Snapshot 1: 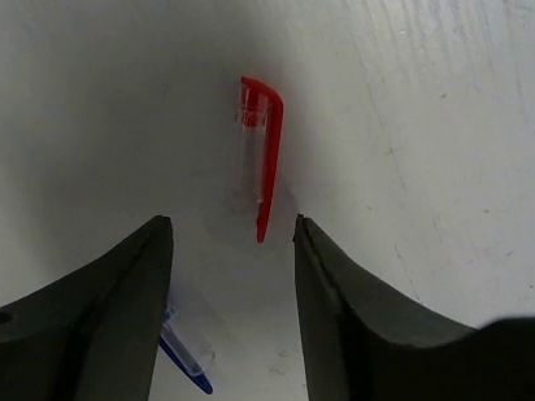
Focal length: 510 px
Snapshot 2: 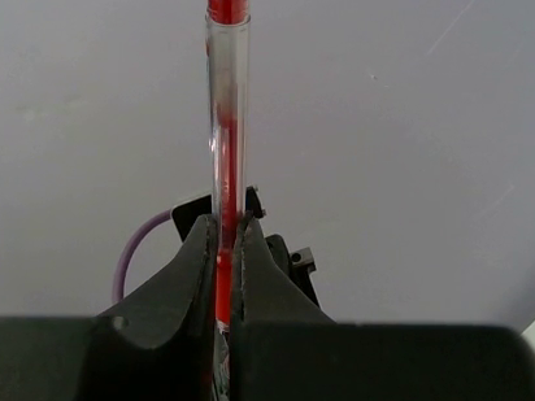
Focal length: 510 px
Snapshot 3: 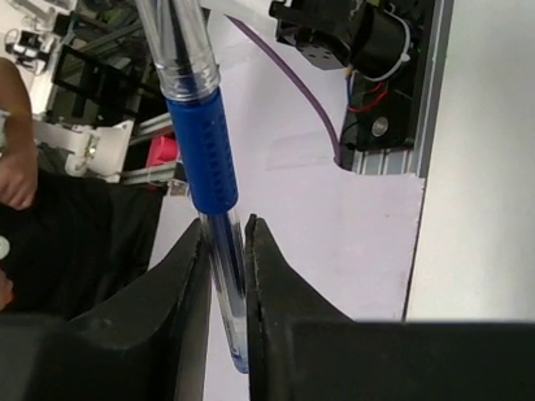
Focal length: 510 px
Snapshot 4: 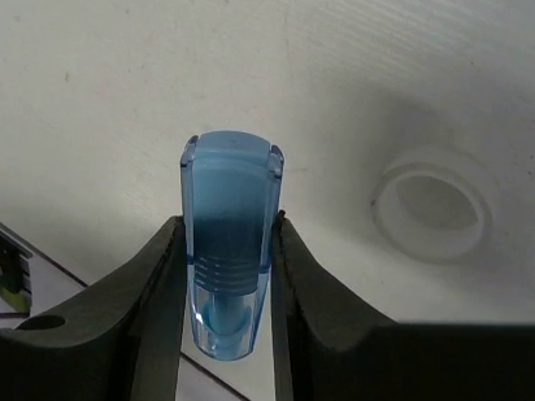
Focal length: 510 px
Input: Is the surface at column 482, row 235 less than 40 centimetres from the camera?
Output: yep
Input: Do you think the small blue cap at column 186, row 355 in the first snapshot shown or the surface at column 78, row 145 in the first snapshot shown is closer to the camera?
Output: the surface at column 78, row 145 in the first snapshot shown
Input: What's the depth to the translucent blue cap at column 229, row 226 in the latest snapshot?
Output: 14 centimetres
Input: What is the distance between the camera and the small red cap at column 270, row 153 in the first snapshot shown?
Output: 15 centimetres
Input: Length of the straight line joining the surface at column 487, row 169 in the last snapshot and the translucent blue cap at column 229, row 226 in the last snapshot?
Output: 13 centimetres
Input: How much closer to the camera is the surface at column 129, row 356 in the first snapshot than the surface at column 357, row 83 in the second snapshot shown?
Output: 48 centimetres
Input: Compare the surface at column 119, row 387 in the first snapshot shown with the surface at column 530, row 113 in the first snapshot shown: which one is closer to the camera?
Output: the surface at column 119, row 387 in the first snapshot shown
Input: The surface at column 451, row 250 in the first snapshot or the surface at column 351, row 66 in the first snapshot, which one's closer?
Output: the surface at column 351, row 66 in the first snapshot
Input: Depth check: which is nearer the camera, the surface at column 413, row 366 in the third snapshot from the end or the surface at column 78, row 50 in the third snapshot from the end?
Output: the surface at column 413, row 366 in the third snapshot from the end
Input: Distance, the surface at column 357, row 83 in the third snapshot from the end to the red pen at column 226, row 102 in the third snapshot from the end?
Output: 51 centimetres
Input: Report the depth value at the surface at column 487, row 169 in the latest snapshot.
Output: 21 centimetres
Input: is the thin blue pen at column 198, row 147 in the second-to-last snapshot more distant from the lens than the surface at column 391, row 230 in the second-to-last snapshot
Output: nope
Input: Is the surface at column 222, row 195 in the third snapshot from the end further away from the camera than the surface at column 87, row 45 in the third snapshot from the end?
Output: nope
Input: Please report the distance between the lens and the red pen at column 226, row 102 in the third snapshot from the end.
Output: 11 centimetres
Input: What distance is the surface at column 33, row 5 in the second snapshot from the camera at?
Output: 56 centimetres
